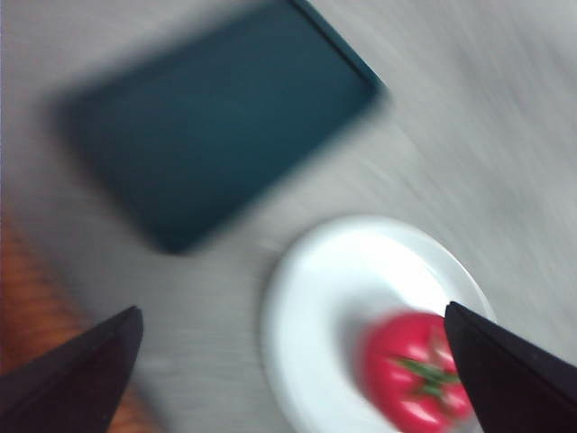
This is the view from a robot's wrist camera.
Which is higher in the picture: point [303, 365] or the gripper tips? The gripper tips.
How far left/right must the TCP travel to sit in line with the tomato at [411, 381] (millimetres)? Right: 74 millimetres.
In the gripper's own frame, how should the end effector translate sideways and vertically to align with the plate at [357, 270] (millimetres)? Right: 51 millimetres, then down: 92 millimetres.
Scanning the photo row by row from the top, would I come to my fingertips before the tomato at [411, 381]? Yes.
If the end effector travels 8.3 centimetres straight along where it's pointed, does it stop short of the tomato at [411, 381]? Yes.
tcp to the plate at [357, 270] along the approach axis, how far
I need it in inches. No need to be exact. 8 inches.
